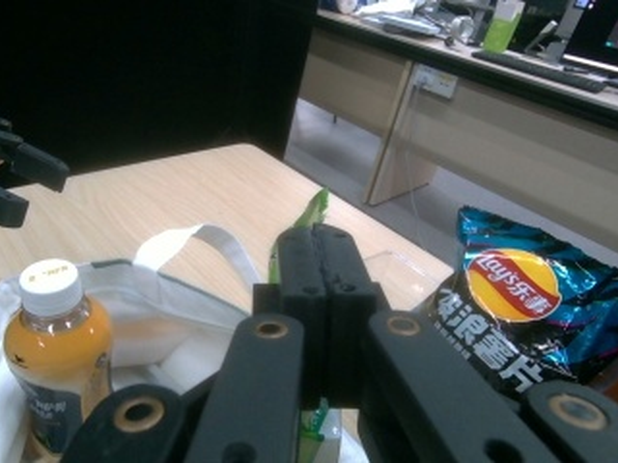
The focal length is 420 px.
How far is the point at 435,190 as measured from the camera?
227.1 centimetres

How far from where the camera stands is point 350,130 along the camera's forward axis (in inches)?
109.63

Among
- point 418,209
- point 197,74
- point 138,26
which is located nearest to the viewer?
point 138,26

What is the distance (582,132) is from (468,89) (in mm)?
385

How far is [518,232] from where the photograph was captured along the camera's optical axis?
34.6cm

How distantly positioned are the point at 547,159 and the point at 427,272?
3.757ft

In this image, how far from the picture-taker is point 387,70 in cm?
172.9

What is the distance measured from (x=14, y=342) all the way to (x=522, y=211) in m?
2.412

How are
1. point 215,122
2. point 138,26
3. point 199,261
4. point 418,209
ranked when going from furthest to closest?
point 418,209 → point 215,122 → point 138,26 → point 199,261

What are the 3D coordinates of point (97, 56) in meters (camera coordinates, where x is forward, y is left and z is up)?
(1.171, 0.617, 0.511)

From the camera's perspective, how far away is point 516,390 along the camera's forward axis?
0.960 feet

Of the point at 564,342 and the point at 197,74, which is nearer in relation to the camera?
the point at 564,342

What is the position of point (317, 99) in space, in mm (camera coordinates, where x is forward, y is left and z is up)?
(2025, -37, 634)

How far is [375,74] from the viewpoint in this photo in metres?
1.772

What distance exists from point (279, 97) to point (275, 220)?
1.027 metres

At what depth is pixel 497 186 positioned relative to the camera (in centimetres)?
162.3

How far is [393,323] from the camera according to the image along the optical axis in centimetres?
7.4

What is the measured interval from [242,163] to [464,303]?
20.40 inches

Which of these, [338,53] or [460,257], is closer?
[460,257]

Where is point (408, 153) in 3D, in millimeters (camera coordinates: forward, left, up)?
(1814, -414, 330)

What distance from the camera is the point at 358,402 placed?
0.082 metres

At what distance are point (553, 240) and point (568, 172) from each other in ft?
4.346

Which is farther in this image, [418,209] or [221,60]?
[418,209]
